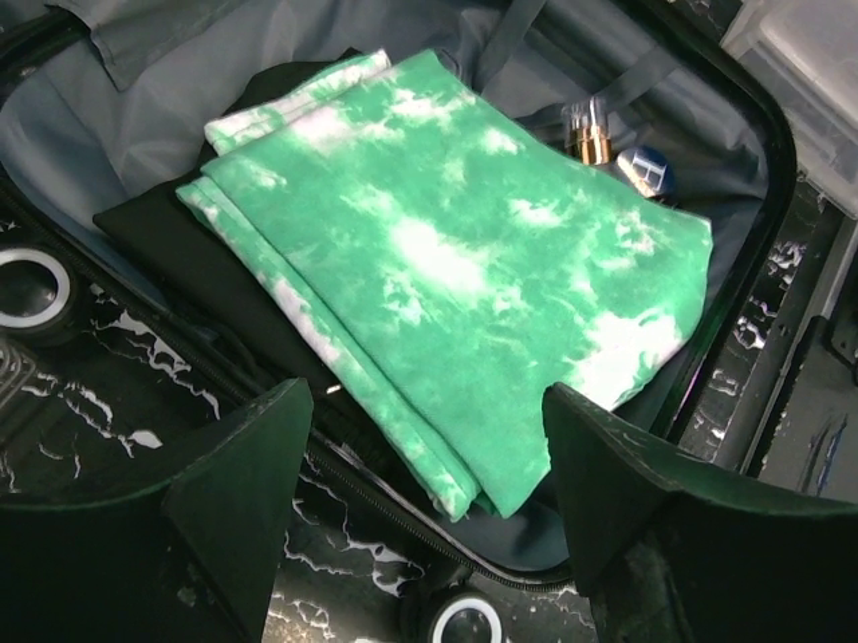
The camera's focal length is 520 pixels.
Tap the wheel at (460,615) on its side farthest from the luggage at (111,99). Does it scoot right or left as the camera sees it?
left

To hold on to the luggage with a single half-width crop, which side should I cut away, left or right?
right

